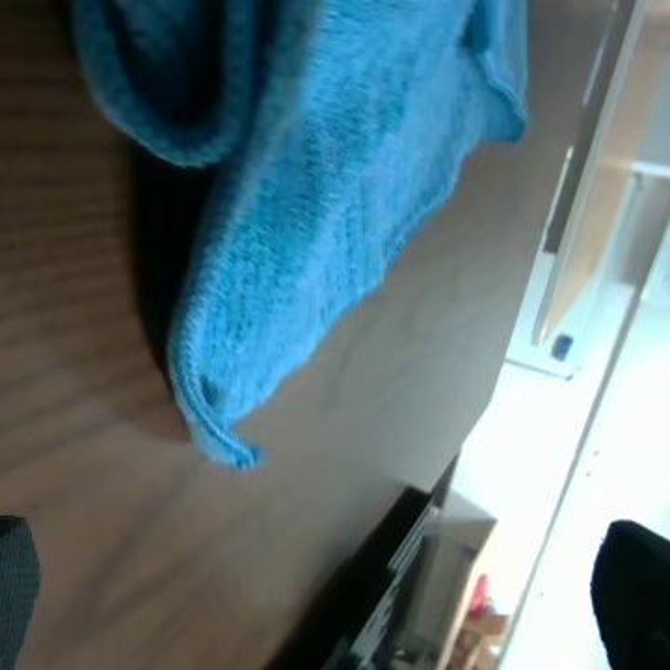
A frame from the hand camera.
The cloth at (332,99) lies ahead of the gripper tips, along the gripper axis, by 7.9 centimeters.
